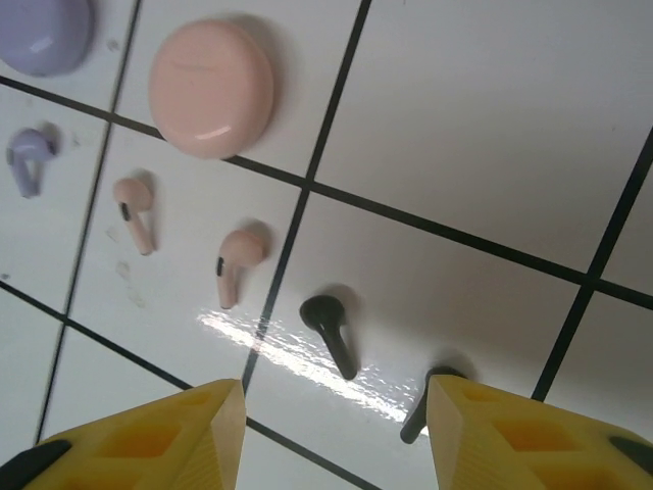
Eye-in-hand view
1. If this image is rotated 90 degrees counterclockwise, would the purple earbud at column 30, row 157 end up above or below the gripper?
Below.
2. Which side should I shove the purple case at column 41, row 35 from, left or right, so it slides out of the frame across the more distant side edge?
Left.
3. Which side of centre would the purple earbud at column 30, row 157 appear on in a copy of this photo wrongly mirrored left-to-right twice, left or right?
Left.
